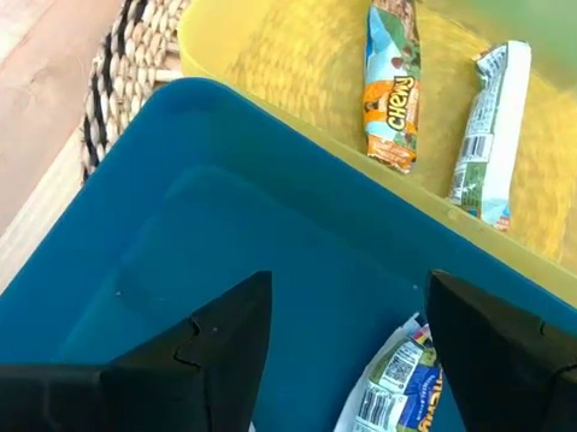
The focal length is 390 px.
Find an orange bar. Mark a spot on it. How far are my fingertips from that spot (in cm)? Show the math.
Where the fingertips would meet: pixel (336, 287), depth ≈ 11.0 cm
Orange bar: pixel (395, 82), depth ≈ 22.0 cm
Forward = object depth − fingertip depth = 22.0 − 11.0 = 11.0 cm
Right of the fingertips ≈ 4.4 cm
Down from the fingertips ≈ -9.7 cm
Distance = √(forward² + right² + down²) = √(11.0² + 4.4² + (-9.7)²) = 15.3 cm
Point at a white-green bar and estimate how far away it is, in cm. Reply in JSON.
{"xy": [490, 131], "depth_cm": 22.5}
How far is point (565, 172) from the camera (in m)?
0.270
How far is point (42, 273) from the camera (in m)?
0.122
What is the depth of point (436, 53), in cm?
26.6
